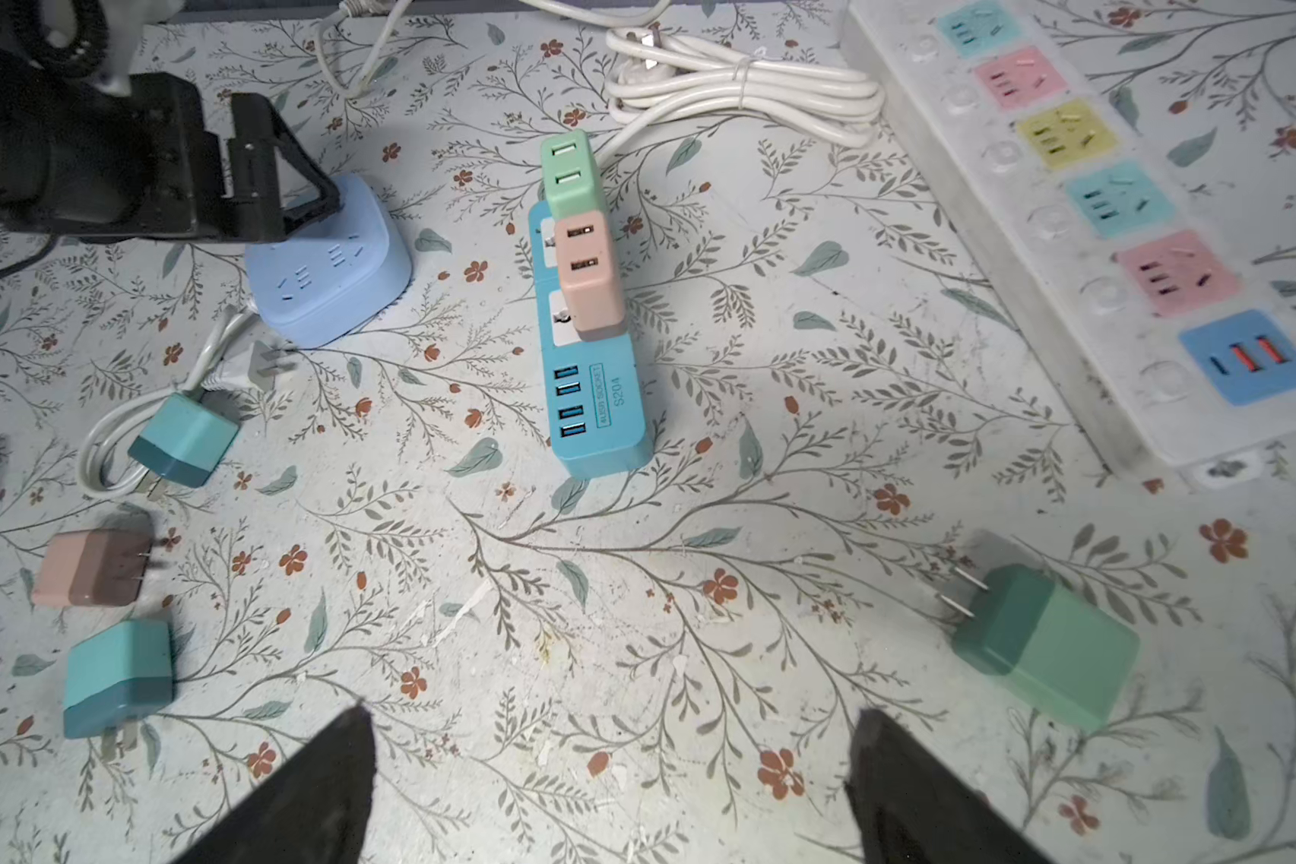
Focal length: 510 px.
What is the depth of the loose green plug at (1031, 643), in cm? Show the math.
True size ≈ 4.3 cm
Edge pixels: (1004, 686), (1067, 589)
Apparent size = sqrt((1067 - 1004)^2 + (686 - 589)^2) = 116 px
Depth = focal length * true size / apparent size = 510 * 4.3 / 116 = 18.9 cm
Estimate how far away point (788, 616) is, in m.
0.238
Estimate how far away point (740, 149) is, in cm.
33.3
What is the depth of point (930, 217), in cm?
29.0
